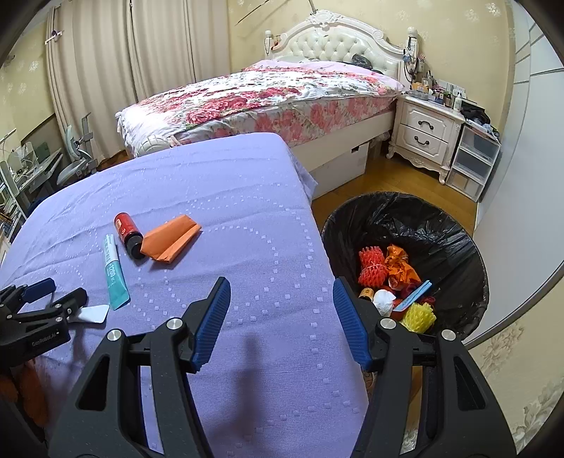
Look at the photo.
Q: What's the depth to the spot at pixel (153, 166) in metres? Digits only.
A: 0.325
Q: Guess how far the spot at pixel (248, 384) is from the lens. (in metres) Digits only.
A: 0.106
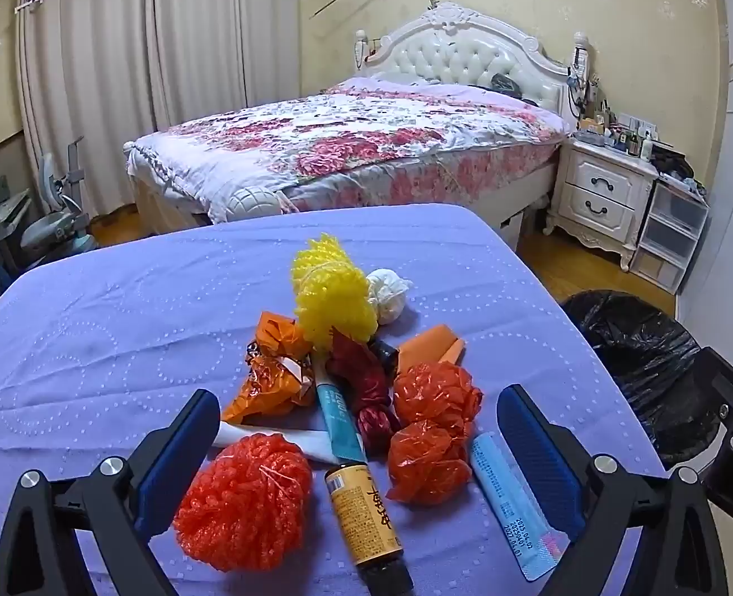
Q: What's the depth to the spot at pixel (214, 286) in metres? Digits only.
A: 0.311
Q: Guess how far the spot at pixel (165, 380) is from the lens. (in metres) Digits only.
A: 0.219
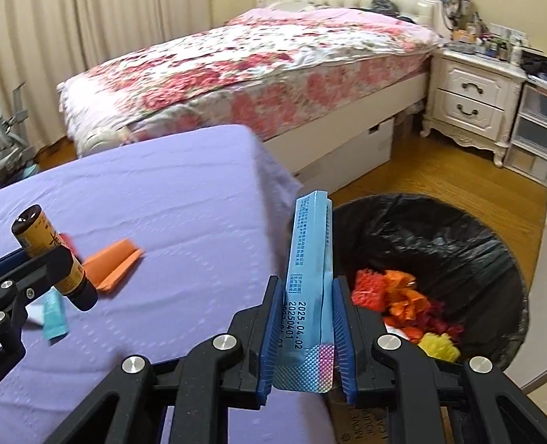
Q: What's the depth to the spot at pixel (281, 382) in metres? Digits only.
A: 0.100
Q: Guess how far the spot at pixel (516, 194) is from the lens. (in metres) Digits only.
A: 1.132
